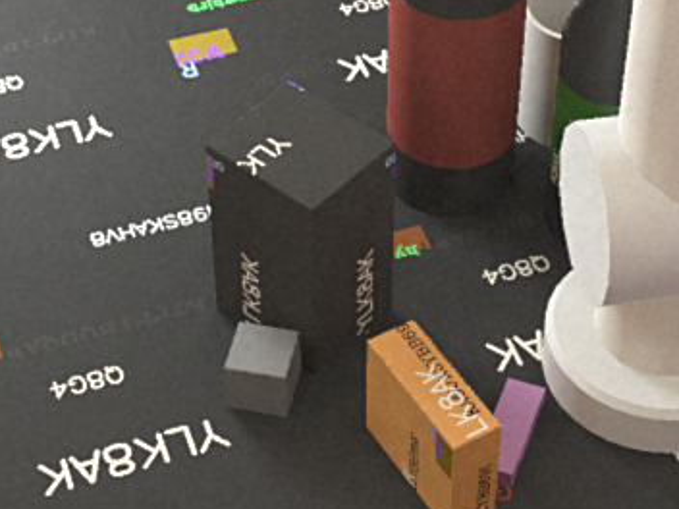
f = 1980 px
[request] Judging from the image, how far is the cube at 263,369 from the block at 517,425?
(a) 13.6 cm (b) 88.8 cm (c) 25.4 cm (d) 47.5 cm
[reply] a
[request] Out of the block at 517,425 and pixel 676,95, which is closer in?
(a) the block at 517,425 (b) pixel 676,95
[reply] b
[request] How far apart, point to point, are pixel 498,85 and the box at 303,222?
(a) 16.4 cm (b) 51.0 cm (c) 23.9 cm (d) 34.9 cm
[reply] a
